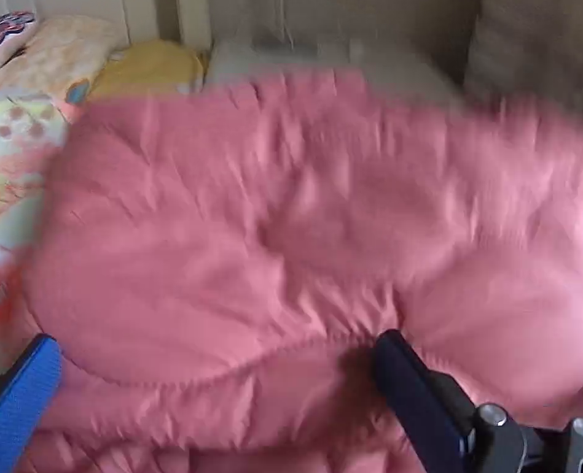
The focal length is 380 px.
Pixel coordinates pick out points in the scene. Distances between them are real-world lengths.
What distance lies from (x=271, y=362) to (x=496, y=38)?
830 mm

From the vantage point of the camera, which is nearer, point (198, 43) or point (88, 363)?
point (88, 363)

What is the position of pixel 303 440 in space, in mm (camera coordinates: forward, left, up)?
(100, -6, -59)

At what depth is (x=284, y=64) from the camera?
0.660 metres

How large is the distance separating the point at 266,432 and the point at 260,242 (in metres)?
0.068

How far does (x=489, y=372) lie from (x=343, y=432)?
55 mm

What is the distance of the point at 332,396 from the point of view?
106 mm

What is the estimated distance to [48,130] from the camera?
0.615 ft

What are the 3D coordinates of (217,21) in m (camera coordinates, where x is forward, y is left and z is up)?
(0.805, 0.160, 0.523)

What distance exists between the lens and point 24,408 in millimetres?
71

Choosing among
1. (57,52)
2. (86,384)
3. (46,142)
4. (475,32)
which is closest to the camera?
(86,384)

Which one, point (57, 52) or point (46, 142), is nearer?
point (46, 142)

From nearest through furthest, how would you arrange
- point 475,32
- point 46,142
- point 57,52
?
point 46,142 < point 57,52 < point 475,32

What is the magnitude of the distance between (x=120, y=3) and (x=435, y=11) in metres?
0.802

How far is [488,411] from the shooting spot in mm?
72

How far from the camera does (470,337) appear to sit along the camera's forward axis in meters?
0.121

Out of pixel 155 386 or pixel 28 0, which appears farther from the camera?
pixel 28 0

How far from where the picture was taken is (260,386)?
104 mm

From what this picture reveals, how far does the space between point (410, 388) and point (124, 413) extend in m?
0.079

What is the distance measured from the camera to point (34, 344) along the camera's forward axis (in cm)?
8.4

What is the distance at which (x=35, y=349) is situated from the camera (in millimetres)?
82

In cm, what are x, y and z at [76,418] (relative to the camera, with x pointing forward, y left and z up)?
(8.9, 6.0, -5.5)

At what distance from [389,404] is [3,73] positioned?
0.679 meters
